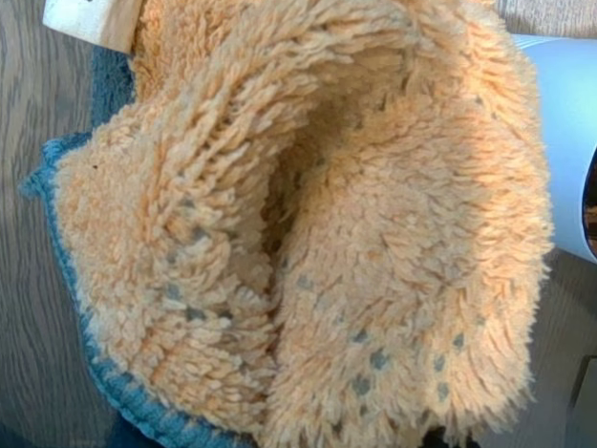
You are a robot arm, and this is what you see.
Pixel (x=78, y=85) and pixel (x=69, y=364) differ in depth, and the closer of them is pixel (x=78, y=85).
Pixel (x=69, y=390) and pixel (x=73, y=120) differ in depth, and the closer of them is pixel (x=73, y=120).
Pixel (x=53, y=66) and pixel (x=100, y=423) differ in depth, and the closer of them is pixel (x=53, y=66).
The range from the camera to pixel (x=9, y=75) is 14.6 inches.
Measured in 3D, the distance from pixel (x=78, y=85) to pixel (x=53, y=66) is 0.7 inches.
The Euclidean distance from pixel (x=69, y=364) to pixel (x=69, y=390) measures 1.0 inches.
